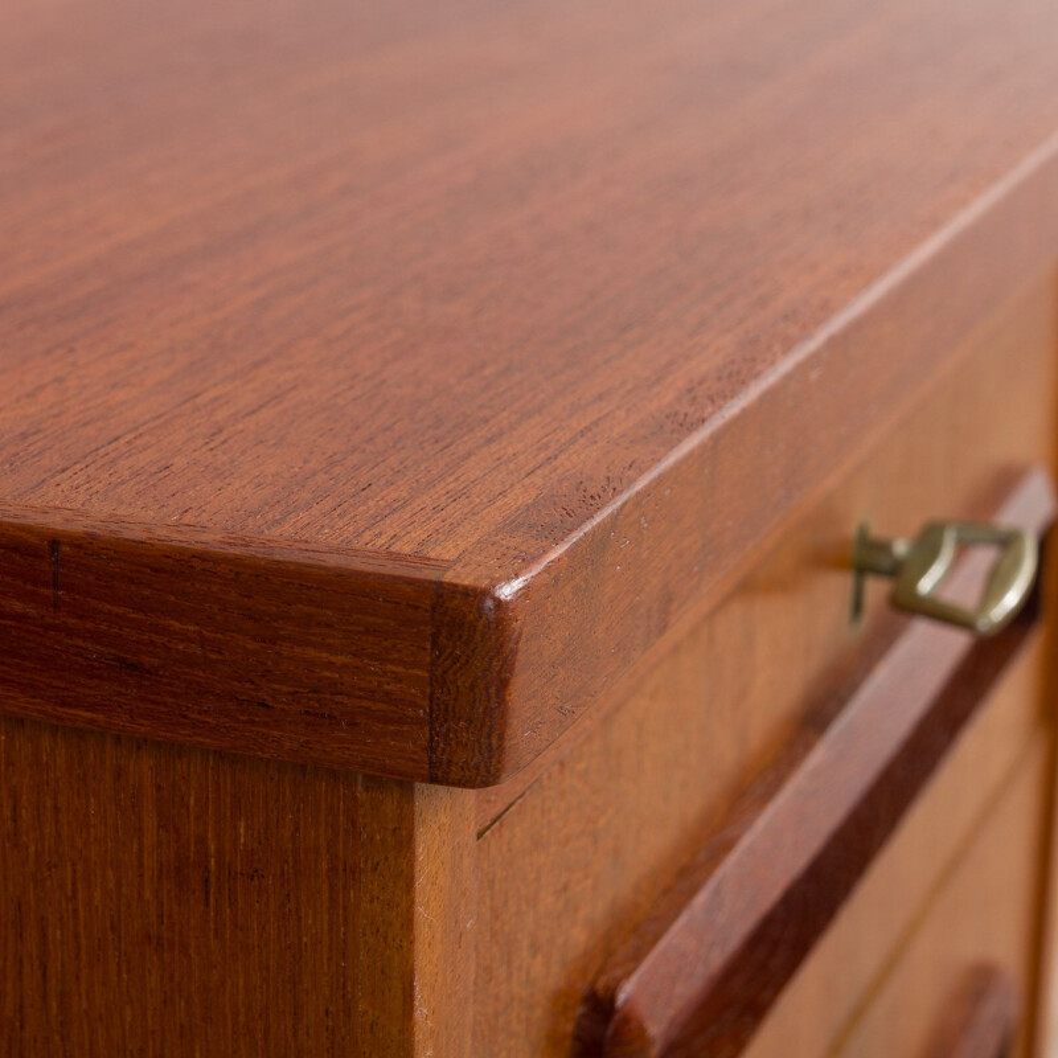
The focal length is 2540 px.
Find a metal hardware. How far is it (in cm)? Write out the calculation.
Position in the image: (936, 562)
Edge pixels: (853, 564), (1034, 578)
Apparent span = √((1034 − 853)² + (578 − 564)²) = 182 px
Actual span ≈ 3.3 cm
Depth = focal length × actual span ÷ apparent span = 2540 × 3.3 ÷ 182 = 46.1 cm
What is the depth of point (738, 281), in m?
0.39
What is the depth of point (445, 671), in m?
0.31
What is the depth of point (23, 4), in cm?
57.7
